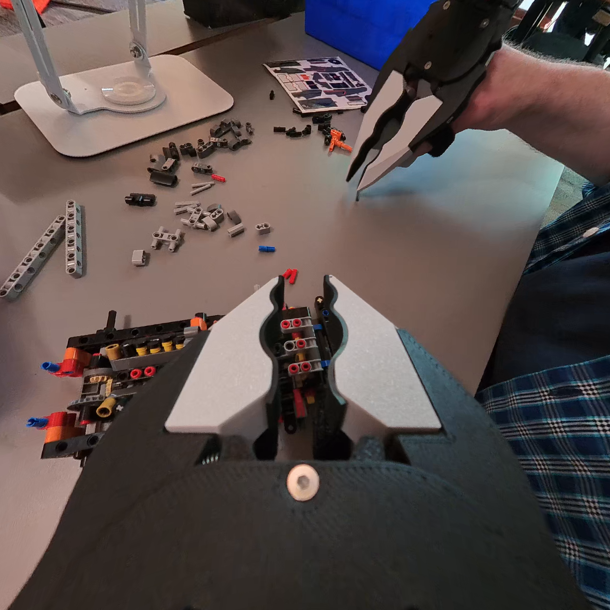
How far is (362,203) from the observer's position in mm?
300

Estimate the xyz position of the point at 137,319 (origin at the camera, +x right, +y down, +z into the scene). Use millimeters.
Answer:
(-137, 12, 209)

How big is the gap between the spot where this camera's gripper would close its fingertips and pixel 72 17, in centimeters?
330.1

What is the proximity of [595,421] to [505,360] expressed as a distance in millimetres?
77

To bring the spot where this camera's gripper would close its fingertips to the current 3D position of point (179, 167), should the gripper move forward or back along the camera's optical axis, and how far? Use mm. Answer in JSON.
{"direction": "forward", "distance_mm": 141}

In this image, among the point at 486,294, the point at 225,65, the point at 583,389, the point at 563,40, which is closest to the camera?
the point at 583,389

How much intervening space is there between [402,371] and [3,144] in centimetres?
45.2

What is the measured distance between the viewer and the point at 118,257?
0.23m

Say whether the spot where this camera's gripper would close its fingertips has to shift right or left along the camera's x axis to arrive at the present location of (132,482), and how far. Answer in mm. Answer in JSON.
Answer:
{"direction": "left", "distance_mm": 36}

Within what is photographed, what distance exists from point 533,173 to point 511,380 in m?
0.35

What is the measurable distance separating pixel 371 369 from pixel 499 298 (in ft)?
0.84

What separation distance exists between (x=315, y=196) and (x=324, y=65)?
31.8 centimetres

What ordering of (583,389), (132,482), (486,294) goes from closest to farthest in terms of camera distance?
(132,482), (583,389), (486,294)

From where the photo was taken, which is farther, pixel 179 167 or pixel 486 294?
pixel 179 167

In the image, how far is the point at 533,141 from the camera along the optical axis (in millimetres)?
281

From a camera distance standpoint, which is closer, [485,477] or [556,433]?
[485,477]

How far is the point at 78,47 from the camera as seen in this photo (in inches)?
14.97

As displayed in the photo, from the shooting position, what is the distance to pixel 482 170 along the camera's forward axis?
357 mm

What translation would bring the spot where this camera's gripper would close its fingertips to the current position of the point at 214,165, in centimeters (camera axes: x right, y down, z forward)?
(-10.7, -14.9, 15.0)

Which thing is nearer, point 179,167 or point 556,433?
point 556,433

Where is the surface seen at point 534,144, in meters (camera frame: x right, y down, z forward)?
(0.257, -0.180, 0.286)

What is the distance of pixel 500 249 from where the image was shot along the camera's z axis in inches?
11.48

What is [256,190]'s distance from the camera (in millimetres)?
291

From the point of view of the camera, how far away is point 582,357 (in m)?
0.17

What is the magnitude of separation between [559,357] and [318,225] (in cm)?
22.9

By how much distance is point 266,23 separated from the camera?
49.6 cm

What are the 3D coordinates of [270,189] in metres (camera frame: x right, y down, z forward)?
(-0.039, -0.132, 0.294)
